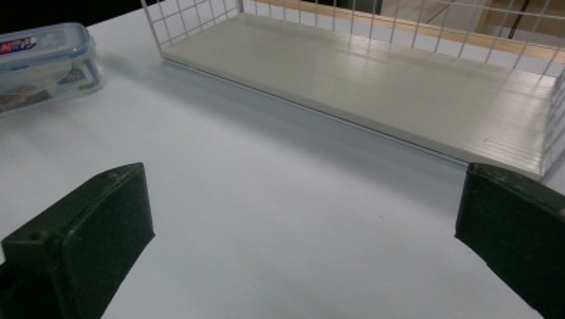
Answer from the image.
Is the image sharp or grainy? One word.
Grainy

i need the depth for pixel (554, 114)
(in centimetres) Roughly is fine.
about 24 cm

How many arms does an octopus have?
An octopus has eight arms.

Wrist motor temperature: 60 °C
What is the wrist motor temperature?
60 °C

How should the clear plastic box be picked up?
Grip it gently by its sides so the plastic isn't squeezed too hard.

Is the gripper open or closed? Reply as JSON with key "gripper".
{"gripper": "open"}

